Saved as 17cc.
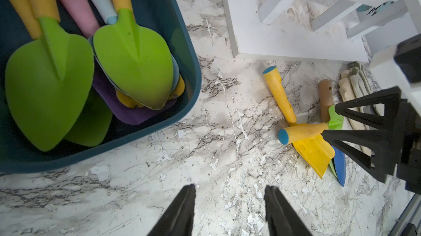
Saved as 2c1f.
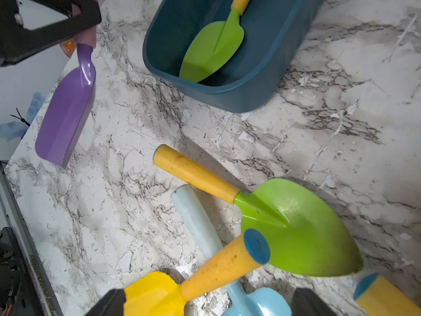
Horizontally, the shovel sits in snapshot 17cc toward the left.
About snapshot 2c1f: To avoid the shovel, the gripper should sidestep left.
